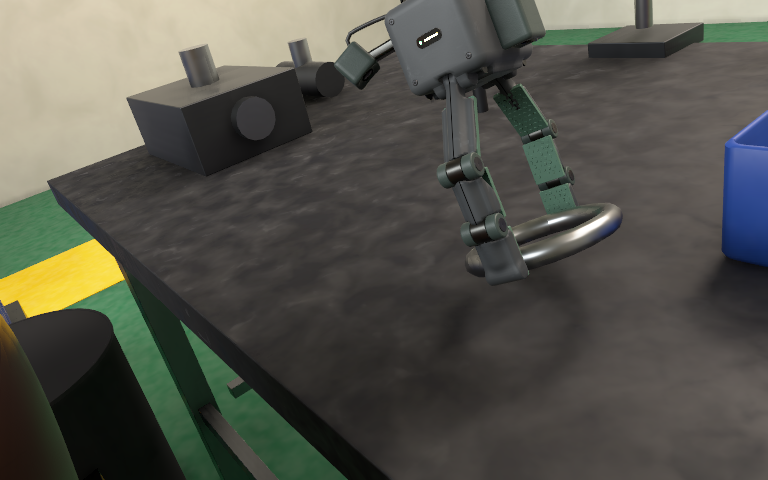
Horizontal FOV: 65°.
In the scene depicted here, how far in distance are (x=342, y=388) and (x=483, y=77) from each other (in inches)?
9.00

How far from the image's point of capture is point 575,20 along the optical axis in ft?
17.233

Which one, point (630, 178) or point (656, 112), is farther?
point (656, 112)

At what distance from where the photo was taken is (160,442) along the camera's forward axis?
1357mm

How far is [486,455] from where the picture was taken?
0.335 metres

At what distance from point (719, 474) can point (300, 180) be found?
621 millimetres

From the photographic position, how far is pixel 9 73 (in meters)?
4.061

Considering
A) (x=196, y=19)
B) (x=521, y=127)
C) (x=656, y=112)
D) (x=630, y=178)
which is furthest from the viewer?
(x=196, y=19)

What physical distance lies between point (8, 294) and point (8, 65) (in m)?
2.047

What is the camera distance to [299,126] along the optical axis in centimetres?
100.3

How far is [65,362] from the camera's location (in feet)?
3.897

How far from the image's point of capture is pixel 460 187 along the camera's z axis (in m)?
0.370

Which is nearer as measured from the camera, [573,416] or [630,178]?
[573,416]

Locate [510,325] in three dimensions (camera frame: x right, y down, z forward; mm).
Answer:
(91, 61, 434)

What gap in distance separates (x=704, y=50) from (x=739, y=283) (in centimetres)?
66.4

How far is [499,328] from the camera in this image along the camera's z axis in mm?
433

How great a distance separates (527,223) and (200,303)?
0.307 metres

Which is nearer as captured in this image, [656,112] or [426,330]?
[426,330]

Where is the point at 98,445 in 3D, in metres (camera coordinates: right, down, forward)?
(-0.549, 0.395, 1.163)

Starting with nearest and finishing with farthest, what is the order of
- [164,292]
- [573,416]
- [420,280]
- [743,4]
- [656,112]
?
[573,416]
[420,280]
[164,292]
[656,112]
[743,4]

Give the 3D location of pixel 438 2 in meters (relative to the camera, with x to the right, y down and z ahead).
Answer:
(0.034, -0.147, 0.374)

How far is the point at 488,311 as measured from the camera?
0.455m

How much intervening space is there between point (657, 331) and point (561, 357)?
65mm
